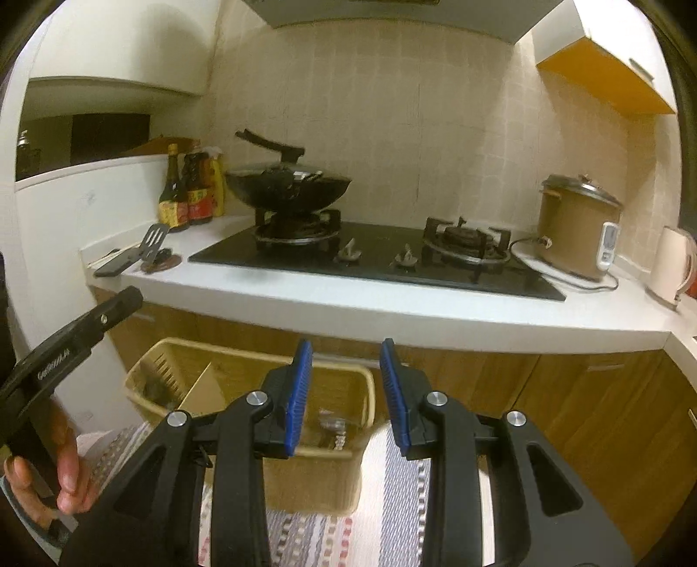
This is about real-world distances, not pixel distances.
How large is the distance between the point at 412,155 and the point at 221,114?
2.379 ft

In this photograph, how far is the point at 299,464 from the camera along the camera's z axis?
5.31 inches

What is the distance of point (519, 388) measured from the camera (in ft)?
1.243

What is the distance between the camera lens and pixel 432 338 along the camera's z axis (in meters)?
0.337

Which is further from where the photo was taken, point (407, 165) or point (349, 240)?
point (407, 165)

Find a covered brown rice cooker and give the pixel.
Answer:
(575, 227)

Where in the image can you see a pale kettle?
(671, 266)

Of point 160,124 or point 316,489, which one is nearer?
point 316,489

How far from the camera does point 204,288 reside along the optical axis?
36.7 centimetres

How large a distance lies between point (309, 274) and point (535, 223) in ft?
2.752

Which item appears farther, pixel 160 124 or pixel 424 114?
pixel 160 124

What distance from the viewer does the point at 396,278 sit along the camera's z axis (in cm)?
41.4

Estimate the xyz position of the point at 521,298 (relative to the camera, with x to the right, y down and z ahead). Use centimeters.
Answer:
(28.5, 2.4, 37.3)

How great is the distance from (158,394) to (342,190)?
1.752 feet

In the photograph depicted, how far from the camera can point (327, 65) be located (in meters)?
0.679

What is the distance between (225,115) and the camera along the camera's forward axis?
78.9cm

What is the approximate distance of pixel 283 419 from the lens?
70 mm

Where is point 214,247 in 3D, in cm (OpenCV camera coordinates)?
(-28.7, -7.9, 52.8)

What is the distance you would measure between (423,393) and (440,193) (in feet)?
2.764
